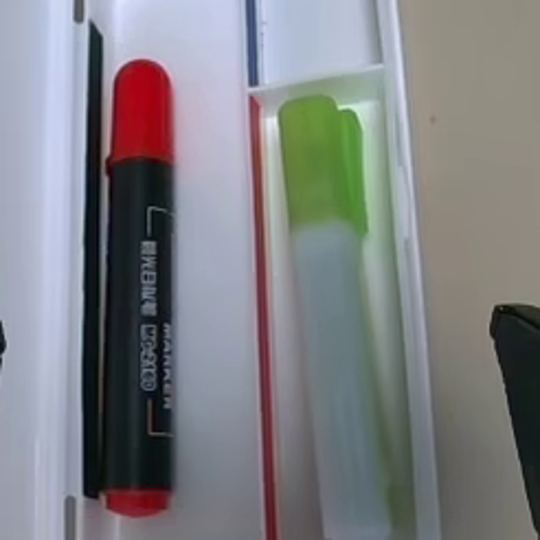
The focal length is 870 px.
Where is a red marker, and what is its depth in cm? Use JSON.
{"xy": [139, 310], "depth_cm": 21.6}
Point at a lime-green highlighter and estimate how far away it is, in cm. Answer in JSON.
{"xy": [339, 332], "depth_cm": 20.0}
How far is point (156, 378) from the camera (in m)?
0.212
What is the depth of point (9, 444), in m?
0.207
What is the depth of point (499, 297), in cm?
20.4
